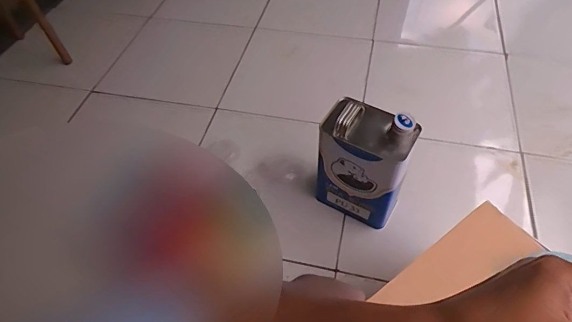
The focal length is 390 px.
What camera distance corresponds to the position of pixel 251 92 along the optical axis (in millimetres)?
1248

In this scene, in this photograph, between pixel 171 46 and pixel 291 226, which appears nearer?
pixel 291 226

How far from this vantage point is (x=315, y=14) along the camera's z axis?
53.76 inches

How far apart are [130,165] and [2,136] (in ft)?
1.117

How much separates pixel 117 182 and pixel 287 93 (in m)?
0.608

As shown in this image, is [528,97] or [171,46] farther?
[171,46]

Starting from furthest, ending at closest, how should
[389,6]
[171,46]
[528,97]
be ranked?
1. [389,6]
2. [171,46]
3. [528,97]

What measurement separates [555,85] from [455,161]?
1.487 feet

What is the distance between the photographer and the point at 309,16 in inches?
53.68

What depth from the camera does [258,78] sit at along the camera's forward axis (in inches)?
47.99

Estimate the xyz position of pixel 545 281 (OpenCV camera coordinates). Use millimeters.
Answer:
(139, 65, 210)

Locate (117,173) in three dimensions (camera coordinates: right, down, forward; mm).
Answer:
(-530, 38, 1229)

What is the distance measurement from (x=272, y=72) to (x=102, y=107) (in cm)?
50.9

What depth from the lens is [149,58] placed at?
1.246m

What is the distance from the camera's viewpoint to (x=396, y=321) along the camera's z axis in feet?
0.779

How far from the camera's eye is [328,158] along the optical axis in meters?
0.749

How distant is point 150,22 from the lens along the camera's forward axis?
51.39 inches

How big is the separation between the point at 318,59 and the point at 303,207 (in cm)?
50.0

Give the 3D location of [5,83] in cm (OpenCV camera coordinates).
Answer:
(-79.7, -22.1, 110.9)

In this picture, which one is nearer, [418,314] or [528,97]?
[418,314]

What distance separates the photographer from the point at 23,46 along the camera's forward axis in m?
1.144

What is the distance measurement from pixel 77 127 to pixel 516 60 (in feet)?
4.296

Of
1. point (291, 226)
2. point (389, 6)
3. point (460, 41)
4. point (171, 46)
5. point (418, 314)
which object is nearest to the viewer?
point (418, 314)
